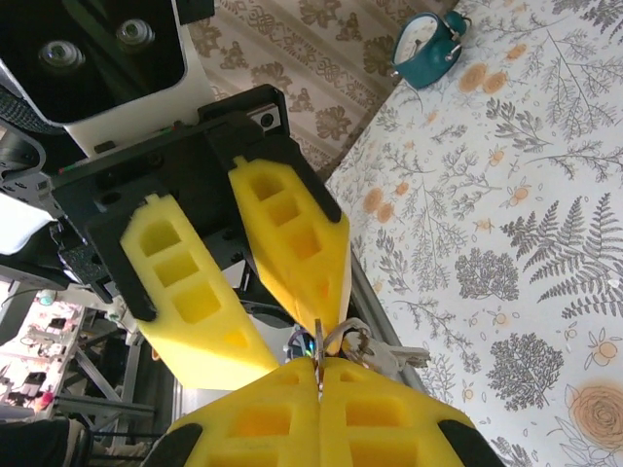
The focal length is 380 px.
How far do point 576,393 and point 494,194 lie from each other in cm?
19.5

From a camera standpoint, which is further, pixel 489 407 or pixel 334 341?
pixel 489 407

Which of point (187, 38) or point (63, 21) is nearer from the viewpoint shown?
point (63, 21)

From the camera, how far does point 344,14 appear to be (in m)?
0.61

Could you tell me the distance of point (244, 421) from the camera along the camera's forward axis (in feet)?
0.23

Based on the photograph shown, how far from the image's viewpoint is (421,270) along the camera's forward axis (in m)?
0.43

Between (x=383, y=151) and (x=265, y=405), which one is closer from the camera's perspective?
(x=265, y=405)

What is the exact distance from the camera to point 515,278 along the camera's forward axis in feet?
1.10

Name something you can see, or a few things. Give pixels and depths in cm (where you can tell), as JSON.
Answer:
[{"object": "teal alarm clock", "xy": [428, 44], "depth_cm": 48.5}, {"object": "key", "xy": [318, 348]}]

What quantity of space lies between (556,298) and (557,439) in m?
0.10

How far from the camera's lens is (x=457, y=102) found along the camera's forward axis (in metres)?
0.48

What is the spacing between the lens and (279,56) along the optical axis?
2.044ft

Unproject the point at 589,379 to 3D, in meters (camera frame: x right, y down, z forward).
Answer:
(0.195, 0.104, 0.266)

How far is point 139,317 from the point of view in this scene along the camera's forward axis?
9.9 centimetres

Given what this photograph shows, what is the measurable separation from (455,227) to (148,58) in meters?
0.37

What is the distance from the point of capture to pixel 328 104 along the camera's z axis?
688 mm

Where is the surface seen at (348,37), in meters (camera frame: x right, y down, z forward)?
(0.058, -0.327, 0.631)

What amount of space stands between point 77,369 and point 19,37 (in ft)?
13.57
